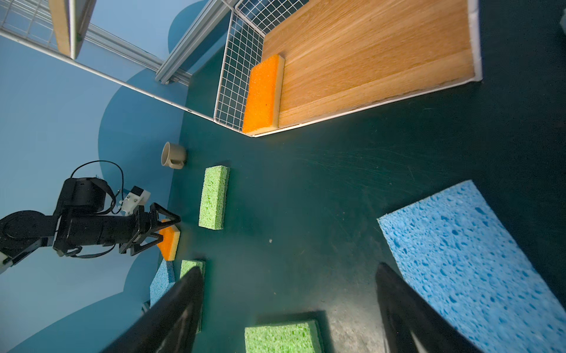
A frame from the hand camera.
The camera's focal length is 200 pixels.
Q: In this photo, which edge of the orange sponge near (x=266, y=76) faces toward the beige mug: left or right?
A: left
Q: If a spotlight sweeping sideways lit the green sponge near (x=213, y=200) first and then the blue sponge near (x=464, y=265), which way was it moving, left or right?
A: right
Q: If a function returns true when its first argument is farther from the camera, does `check(the beige mug, the orange sponge near (x=266, y=76))` return true?
A: yes
Q: Once the image is turned upside down by a half-turn rotation, is the beige mug on the left or right of the orange sponge near (x=266, y=76)?
A: right
Q: Sweeping the green sponge near (x=213, y=200) away from the blue sponge near (x=464, y=265) means moving it which way in the image, right or left?
A: left
